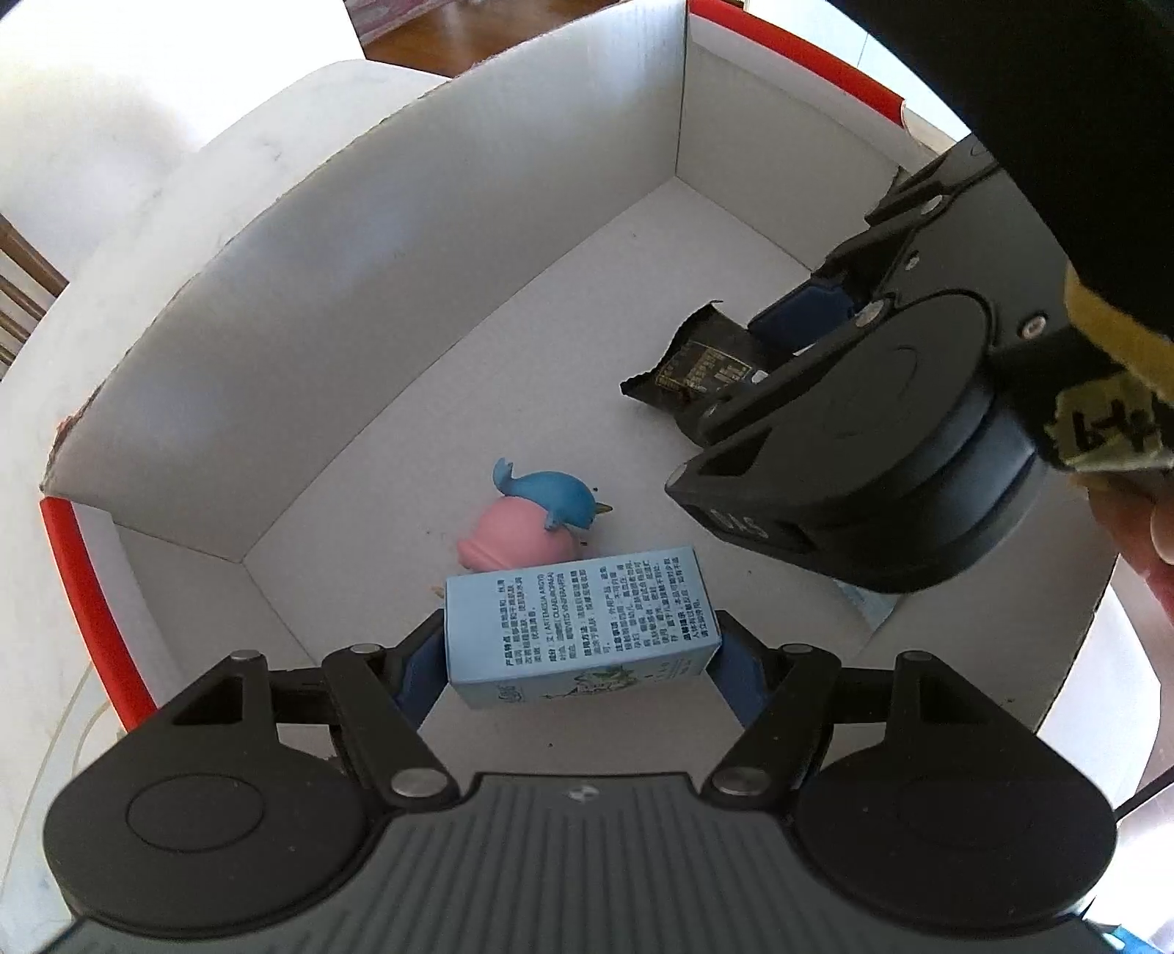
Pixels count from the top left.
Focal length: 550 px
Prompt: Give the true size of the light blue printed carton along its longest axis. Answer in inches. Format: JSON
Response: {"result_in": 2.4}

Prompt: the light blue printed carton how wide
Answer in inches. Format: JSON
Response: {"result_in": 1.3}

